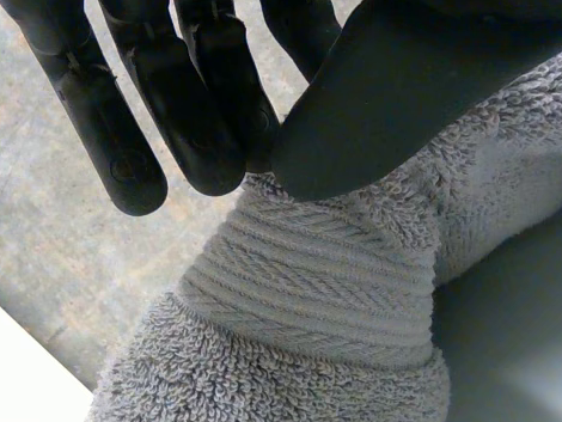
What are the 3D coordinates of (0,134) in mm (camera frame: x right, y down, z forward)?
(-361, -99, 590)

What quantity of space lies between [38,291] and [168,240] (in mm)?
183

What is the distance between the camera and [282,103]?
0.65m

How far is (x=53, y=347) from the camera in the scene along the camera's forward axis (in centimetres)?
63.0

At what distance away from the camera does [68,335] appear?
63.2 centimetres

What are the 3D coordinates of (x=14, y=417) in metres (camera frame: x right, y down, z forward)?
(-0.324, 0.252, 0.565)

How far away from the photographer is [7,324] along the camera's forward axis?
23.07 inches

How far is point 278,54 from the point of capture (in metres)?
0.64

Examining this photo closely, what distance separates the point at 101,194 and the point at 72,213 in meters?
0.04

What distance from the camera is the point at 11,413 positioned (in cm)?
56.3

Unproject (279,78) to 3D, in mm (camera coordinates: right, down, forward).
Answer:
(-3, -183, 643)

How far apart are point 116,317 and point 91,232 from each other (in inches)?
4.80

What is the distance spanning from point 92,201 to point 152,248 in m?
0.10

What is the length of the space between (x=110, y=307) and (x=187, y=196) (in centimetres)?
18.5

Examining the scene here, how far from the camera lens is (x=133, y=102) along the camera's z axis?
24.24 inches

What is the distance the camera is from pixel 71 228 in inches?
24.31

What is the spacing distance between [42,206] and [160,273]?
178 millimetres

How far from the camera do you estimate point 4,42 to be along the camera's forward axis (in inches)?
22.82
